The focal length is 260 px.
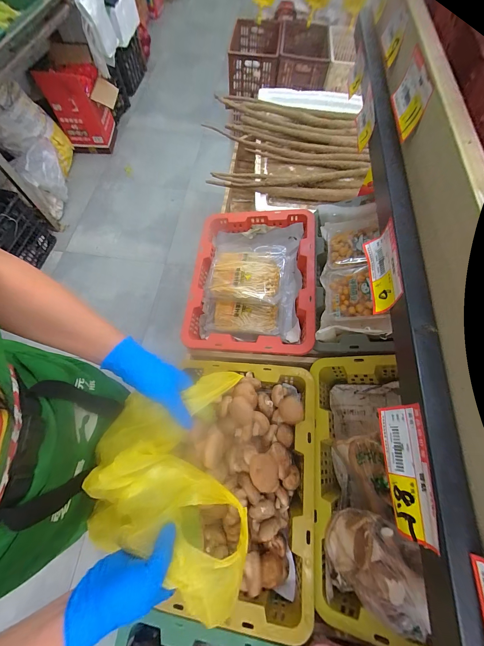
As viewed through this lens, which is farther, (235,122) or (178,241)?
(178,241)

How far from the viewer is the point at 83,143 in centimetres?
191.2

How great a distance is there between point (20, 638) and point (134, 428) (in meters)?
0.22

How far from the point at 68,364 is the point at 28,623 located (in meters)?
0.29

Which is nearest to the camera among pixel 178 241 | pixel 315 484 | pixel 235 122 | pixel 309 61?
pixel 315 484

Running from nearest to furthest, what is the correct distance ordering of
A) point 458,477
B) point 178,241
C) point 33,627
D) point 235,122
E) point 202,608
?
point 458,477, point 33,627, point 202,608, point 235,122, point 178,241

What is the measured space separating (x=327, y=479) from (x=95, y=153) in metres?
2.47

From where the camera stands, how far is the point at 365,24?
318mm

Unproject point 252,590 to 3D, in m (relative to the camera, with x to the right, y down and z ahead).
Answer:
(0.014, 0.379, 0.366)

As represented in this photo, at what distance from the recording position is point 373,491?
1.370 ft

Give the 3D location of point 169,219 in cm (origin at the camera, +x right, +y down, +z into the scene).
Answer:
(-45.8, -65.2, 163.2)

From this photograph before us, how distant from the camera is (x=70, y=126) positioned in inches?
73.00

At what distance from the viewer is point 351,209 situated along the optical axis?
612mm

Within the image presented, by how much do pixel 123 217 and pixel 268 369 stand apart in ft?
5.13

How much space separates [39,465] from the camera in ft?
1.02

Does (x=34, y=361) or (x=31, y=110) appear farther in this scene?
(x=31, y=110)

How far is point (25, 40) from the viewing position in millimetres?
1259

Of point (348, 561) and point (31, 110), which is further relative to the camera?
point (31, 110)

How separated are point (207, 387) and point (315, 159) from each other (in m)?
0.82

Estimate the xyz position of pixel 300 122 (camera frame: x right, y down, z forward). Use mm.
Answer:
(217, -749, 963)

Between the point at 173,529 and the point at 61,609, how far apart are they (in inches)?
4.77

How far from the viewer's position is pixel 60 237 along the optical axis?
5.205 feet

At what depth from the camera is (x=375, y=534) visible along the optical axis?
34.6 centimetres
